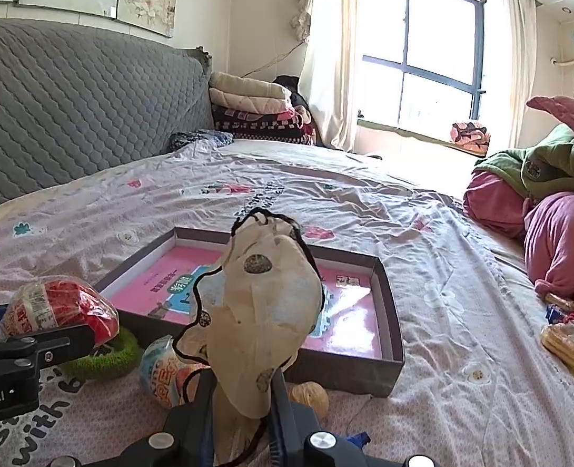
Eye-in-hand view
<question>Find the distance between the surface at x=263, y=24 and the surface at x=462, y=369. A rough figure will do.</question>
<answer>3090 millimeters.</answer>
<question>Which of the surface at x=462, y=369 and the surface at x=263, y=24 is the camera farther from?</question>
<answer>The surface at x=263, y=24.</answer>
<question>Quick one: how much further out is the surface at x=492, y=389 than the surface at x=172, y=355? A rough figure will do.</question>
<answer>62 millimeters.</answer>
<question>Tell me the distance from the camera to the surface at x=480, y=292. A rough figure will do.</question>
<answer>449 millimeters.</answer>
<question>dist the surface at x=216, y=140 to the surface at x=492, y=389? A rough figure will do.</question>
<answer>1537 millimeters.</answer>
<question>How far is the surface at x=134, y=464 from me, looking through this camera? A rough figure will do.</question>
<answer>53 millimeters.</answer>
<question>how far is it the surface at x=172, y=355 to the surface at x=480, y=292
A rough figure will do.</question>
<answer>465 millimeters.</answer>
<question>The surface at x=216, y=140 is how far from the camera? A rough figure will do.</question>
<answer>1550 millimeters.</answer>
